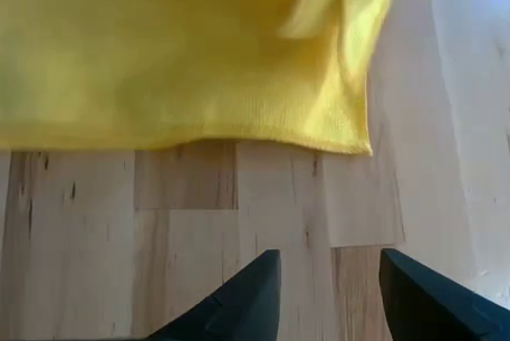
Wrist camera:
- Gripper-view vertical move to the yellow cloth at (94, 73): Up
- sensor-to-yellow cloth distance: 0.154 metres
- sideways move to the yellow cloth: Left 0.098 metres
